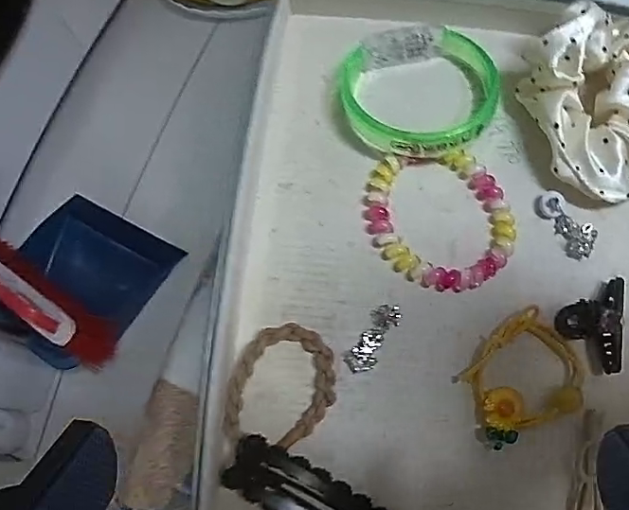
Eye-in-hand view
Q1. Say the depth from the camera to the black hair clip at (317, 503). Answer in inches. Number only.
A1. 9

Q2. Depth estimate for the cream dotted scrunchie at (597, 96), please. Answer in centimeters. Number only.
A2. 25

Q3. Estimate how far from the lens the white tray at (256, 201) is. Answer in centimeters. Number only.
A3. 28

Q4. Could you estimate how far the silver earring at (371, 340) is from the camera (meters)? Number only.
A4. 0.25

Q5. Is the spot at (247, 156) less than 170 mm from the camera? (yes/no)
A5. No.

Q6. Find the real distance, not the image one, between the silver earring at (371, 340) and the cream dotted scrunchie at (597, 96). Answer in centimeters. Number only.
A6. 16

